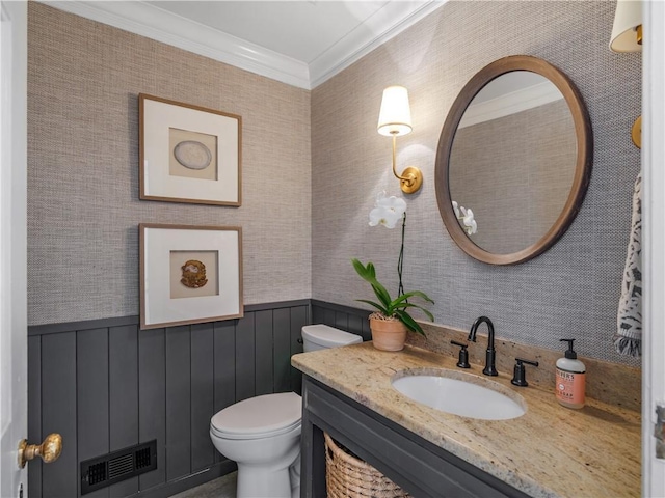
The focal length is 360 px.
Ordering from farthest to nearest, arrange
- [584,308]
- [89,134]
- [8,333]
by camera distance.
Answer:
[89,134], [584,308], [8,333]

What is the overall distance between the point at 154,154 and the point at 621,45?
1.82 metres

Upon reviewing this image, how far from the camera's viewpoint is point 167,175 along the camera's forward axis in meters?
1.80

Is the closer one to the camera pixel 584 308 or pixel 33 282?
pixel 584 308

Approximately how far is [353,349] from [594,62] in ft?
4.32

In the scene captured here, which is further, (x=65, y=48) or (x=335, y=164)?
(x=335, y=164)

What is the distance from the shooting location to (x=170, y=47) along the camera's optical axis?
1826 millimetres

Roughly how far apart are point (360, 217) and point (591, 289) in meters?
1.11

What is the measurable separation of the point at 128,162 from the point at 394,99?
1.29m

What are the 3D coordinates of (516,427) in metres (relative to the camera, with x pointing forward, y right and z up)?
(0.89, 0.46, -0.45)

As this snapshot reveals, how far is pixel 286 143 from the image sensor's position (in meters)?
2.24

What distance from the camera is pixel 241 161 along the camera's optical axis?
2.03m

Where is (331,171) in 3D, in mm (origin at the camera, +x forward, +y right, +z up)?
(2141, -3, 467)

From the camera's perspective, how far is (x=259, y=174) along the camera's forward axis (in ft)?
6.96

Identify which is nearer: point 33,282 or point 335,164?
point 33,282

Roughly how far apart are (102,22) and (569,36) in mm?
1934

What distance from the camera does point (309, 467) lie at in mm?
1353

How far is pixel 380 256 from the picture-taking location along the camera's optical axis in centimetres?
181

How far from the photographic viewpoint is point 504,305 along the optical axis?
4.25ft

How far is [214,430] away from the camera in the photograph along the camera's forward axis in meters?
1.59

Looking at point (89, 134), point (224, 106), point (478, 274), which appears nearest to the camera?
point (478, 274)

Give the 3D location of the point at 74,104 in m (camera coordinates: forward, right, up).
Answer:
(1.59, -1.16, 0.65)

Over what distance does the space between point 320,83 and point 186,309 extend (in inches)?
62.1
